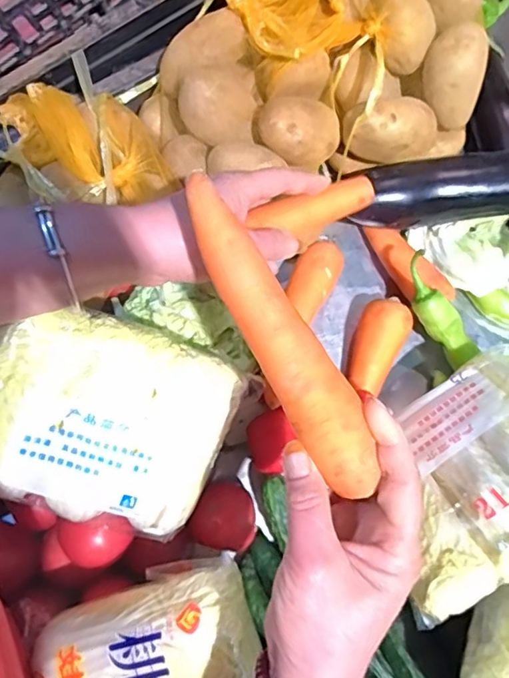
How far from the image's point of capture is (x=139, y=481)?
0.39 m

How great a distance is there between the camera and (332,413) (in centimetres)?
27.8

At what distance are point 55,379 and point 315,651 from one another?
0.782 ft

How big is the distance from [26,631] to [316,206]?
387 millimetres

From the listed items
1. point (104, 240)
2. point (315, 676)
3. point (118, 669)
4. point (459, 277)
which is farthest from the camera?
point (459, 277)

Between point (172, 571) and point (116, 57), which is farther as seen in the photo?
point (116, 57)

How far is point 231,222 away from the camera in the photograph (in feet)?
0.91

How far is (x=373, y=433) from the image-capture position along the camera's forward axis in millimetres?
282

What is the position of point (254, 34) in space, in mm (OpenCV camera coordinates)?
(0, -274, 476)

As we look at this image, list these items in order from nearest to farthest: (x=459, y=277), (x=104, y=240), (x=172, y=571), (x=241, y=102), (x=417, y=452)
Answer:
1. (x=104, y=240)
2. (x=172, y=571)
3. (x=417, y=452)
4. (x=241, y=102)
5. (x=459, y=277)

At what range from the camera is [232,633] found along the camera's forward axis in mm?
346

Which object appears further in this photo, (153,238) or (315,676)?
(153,238)

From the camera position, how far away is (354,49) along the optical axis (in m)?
0.48

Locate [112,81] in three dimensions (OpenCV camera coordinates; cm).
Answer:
(-14.2, -25.7, 52.8)

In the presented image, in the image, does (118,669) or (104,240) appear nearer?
(104,240)

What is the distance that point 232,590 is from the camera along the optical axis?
35.8 cm

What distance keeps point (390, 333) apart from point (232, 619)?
284 mm

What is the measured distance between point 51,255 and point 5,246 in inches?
0.94

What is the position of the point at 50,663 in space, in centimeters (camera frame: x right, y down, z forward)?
(-13.8, 22.0, 35.8)

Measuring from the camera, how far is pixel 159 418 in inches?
15.35

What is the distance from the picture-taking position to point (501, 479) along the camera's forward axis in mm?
380

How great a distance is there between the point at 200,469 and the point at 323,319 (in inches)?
8.60

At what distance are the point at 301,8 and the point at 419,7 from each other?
0.10m
